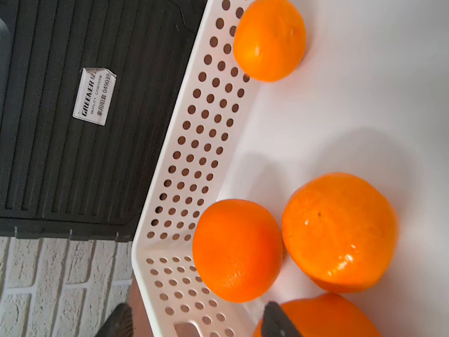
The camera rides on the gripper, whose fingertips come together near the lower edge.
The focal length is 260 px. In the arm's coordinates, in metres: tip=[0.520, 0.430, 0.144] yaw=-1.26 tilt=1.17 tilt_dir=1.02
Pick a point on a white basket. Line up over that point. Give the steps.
White basket: at (413, 81)
Going straight down, the gripper lands at: (342, 300)
Offset right in the image ≈ 0.047 m
Offset up in the image ≈ 0.110 m
Image right, in the arm's axes = (cos(yaw), sin(yaw)) = (cos(-1.26), sin(-1.26)) = (0.306, -0.952)
Image up, in the arm's axes = (-sin(yaw), cos(yaw)) = (0.952, 0.306)
Move = offset right × image right + offset up × image up = 0.047 × (0.306, -0.952) + 0.110 × (0.952, 0.306) = (0.119, -0.011) m
New position = tip + move = (0.520, 0.430) + (0.119, -0.011) = (0.639, 0.419) m
Length of the move = √(0.119² + (-0.011)²) = 0.120 m
Lined up before moving (within 0.02 m)? 0.120 ≥ 0.02, so no
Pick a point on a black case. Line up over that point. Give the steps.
Black case: at (40, 173)
Going straight down, the gripper lands at: (342, 300)
Offset right in the image ≈ -0.285 m
Offset up in the image ≈ 0.113 m
Image right, in the arm's axes = (cos(yaw), sin(yaw)) = (cos(-1.26), sin(-1.26)) = (0.306, -0.952)
Image up, in the arm's axes = (-sin(yaw), cos(yaw)) = (0.952, 0.306)
Move = offset right × image right + offset up × image up = -0.285 × (0.306, -0.952) + 0.113 × (0.952, 0.306) = (0.020, 0.306) m
New position = tip + move = (0.520, 0.430) + (0.020, 0.306) = (0.540, 0.736) m
Length of the move = √(0.020² + 0.306²) = 0.307 m
Lined up before moving (within 0.02 m)? 0.307 ≥ 0.02, so no
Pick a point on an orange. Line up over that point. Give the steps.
Orange: at (270, 36)
Going straight down, the gripper lands at: (342, 300)
Offset right in the image ≈ -0.010 m
Offset up in the image ≈ 0.159 m
Image right, in the arm's axes = (cos(yaw), sin(yaw)) = (cos(-1.26), sin(-1.26)) = (0.306, -0.952)
Image up, in the arm's axes = (-sin(yaw), cos(yaw)) = (0.952, 0.306)
Move = offset right × image right + offset up × image up = -0.010 × (0.306, -0.952) + 0.159 × (0.952, 0.306) = (0.148, 0.058) m
New position = tip + move = (0.520, 0.430) + (0.148, 0.058) = (0.668, 0.488) m
Length of the move = √(0.148² + 0.058²) = 0.159 m
Lined up before moving (within 0.02 m)? 0.159 ≥ 0.02, so no
